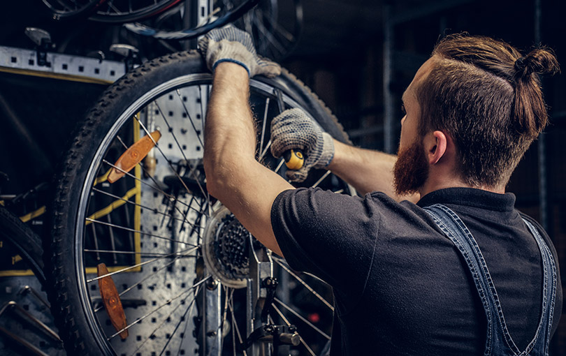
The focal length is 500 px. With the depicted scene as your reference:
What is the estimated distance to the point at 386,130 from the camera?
284 centimetres

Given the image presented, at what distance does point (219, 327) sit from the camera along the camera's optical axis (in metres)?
1.25

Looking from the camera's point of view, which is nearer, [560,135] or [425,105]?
[425,105]

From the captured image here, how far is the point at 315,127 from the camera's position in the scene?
1.27m

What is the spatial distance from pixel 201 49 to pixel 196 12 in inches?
13.8

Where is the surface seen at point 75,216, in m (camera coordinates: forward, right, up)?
(1.05, -0.44, -0.08)

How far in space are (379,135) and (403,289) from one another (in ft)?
15.4

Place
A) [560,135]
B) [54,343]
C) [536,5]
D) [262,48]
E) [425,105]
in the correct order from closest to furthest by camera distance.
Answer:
[425,105], [54,343], [262,48], [536,5], [560,135]

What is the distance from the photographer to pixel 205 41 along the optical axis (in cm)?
122

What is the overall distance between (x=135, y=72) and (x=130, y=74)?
0.04ft

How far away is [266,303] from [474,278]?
0.47m

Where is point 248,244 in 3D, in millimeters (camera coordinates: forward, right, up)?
(1215, -85, -164)

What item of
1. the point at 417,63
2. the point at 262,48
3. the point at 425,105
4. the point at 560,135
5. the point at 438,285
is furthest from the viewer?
the point at 560,135

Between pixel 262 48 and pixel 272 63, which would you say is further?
pixel 262 48

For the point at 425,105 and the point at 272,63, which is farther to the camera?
the point at 272,63

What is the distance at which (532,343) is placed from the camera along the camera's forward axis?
0.94 metres

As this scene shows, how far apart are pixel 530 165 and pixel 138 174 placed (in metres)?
4.50

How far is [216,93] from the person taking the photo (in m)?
1.09

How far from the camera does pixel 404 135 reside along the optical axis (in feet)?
3.49

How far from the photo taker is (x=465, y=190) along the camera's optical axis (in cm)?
93

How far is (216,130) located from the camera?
3.35 feet

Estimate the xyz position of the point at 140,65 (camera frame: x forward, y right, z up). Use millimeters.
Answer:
(1170, -336, 265)

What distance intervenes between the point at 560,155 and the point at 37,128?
4.73 metres
